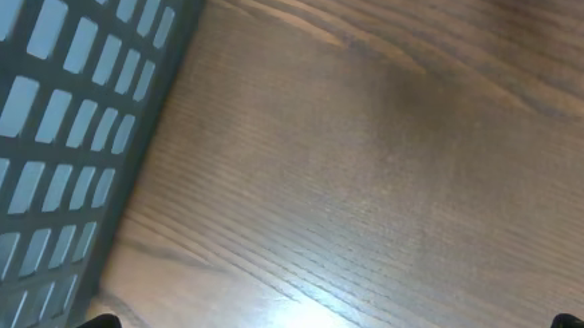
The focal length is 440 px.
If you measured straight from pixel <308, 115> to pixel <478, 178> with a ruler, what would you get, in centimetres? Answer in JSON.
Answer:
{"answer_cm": 12.6}
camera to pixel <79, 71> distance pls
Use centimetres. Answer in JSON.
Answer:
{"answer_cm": 22.1}
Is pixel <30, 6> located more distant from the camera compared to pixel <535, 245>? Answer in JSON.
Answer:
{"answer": false}
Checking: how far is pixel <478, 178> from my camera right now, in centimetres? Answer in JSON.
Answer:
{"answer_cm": 28.5}
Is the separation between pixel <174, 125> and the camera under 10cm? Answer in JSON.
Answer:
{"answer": false}
